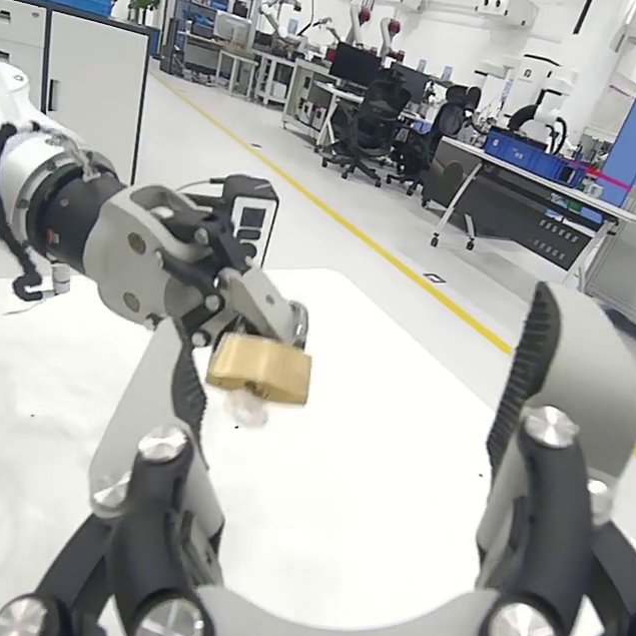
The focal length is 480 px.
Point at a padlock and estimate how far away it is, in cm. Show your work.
Pixel: (259, 371)
Endpoints: (254, 396), (270, 338)
Size in the image = sqrt((270 - 254)**2 + (396 - 338)**2) = 60 px
True size ~ 2.7 cm
Depth = focal length * true size / size in the image = 480 * 2.7 / 60 = 21.6 cm
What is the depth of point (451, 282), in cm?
311.7
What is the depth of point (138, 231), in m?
0.24
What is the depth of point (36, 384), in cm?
40.6
